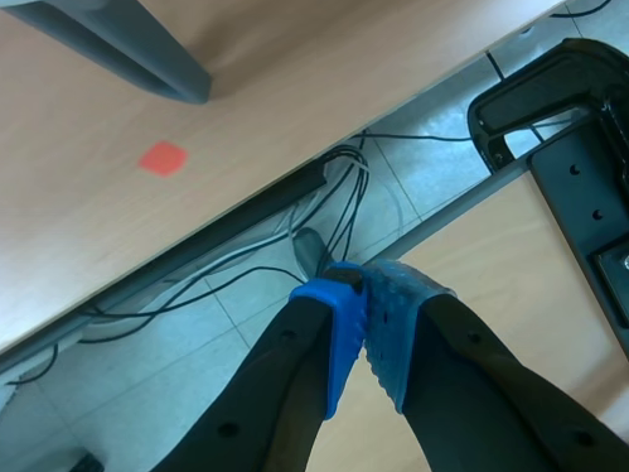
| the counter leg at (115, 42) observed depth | 186 millimeters |
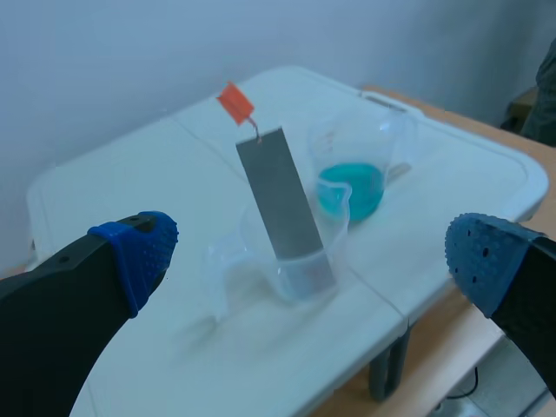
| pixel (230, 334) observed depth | 310 millimeters |
